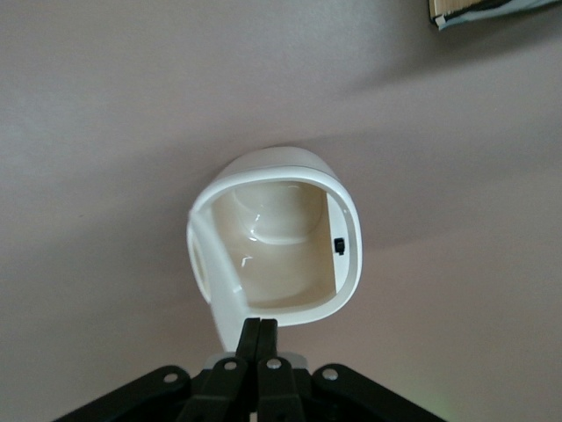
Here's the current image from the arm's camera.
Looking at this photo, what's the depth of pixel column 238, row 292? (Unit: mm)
266 millimetres
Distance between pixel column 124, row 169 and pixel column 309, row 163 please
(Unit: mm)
216 millimetres
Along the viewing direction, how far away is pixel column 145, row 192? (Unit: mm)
382 millimetres
